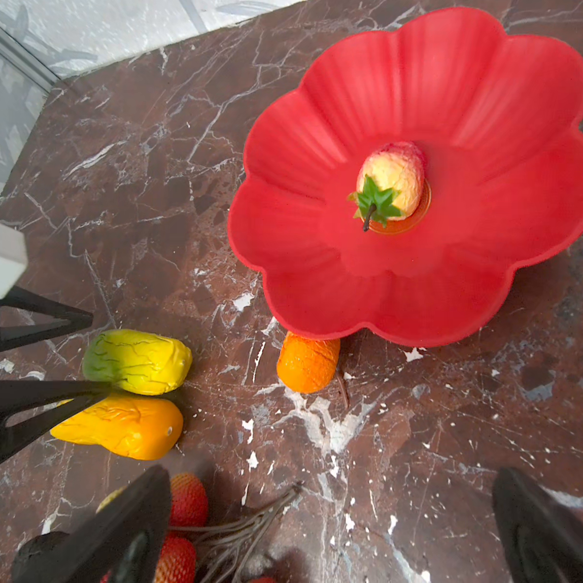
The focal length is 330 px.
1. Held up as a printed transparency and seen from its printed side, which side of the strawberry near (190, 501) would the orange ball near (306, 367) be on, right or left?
right
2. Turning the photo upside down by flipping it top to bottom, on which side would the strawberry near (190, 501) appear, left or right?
left
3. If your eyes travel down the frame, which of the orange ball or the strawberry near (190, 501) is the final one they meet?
the strawberry
